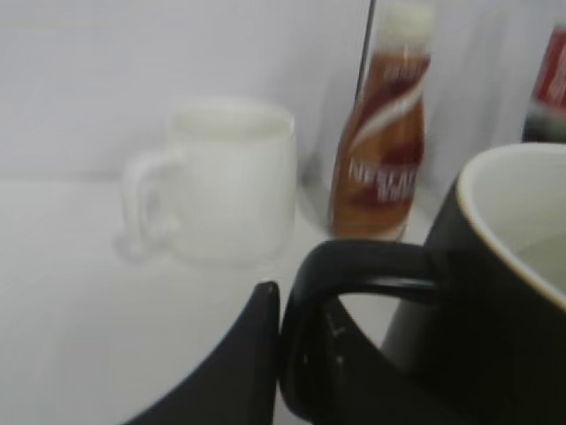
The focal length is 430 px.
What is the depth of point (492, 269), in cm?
7.9
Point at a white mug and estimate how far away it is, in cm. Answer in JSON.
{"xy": [222, 181], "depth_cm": 24.1}
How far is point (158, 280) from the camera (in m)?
0.252
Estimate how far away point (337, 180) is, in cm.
29.4
